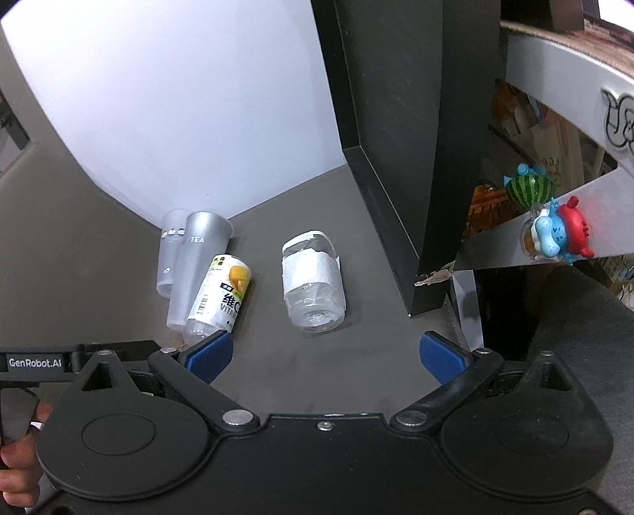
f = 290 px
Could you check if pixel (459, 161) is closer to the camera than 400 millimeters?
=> yes
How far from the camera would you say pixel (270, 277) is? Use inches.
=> 16.0 inches
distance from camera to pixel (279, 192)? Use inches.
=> 20.5 inches
